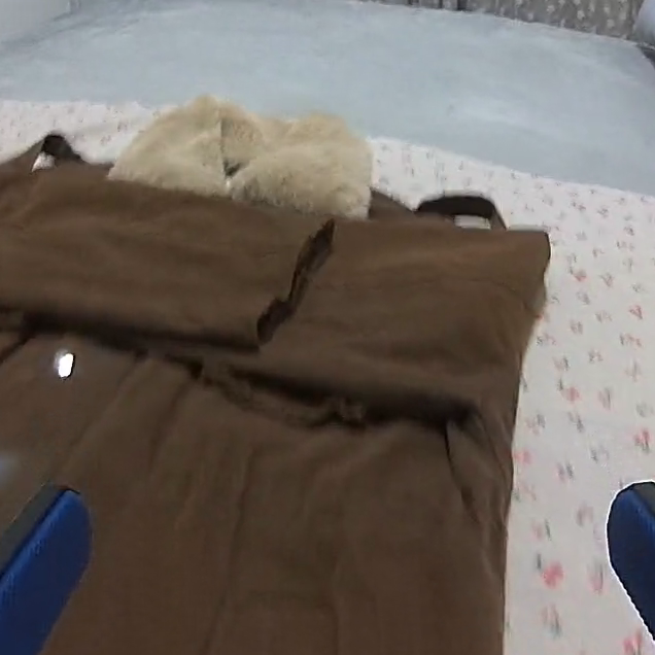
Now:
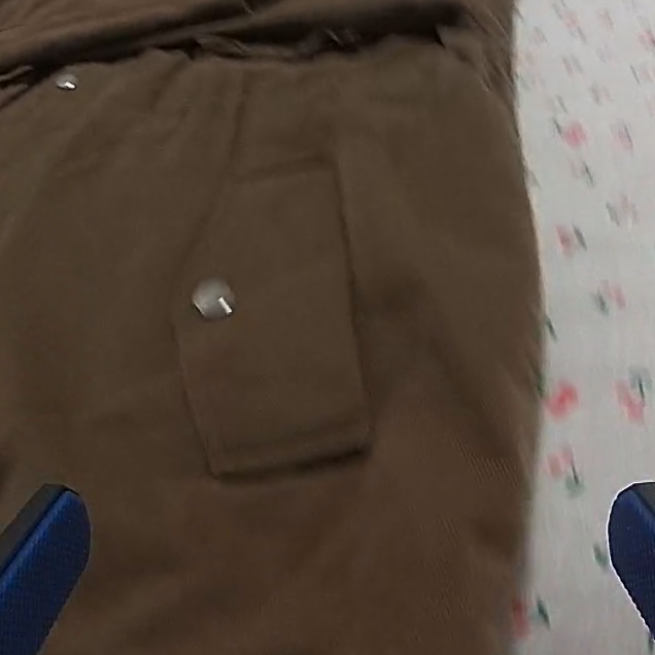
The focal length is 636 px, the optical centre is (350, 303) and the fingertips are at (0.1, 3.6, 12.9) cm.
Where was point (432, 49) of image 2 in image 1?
[437, 450]
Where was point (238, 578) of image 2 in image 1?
out of view
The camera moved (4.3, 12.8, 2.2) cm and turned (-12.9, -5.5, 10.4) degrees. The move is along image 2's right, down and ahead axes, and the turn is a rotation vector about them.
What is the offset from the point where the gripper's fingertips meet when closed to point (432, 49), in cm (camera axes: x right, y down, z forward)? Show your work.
In image 1: (437, 450)
Lens distortion: too large to triangulate
Estimated depth ≈ 30.7 cm
Right of the camera ≈ 4.2 cm
Down from the camera ≈ -13.1 cm
From the fingertips = (right, down, depth) - fingertips = (4.2, -13.1, 30.7) - (0.1, 3.6, 12.9) = (4.1, -16.7, 17.8) cm
Between the fingers? no
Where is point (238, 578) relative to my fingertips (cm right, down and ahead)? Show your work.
In image 1: out of view, so can't triangulate
Estimated depth ≈ 15.6 cm
Right of the camera ≈ -3.0 cm
Down from the camera ≈ 7.3 cm
From the fingertips = (right, down, depth) - fingertips = (-3.0, 7.3, 15.6) - (0.1, 3.6, 12.9) = (-3.1, 3.7, 2.7) cm
Between the fingers? no
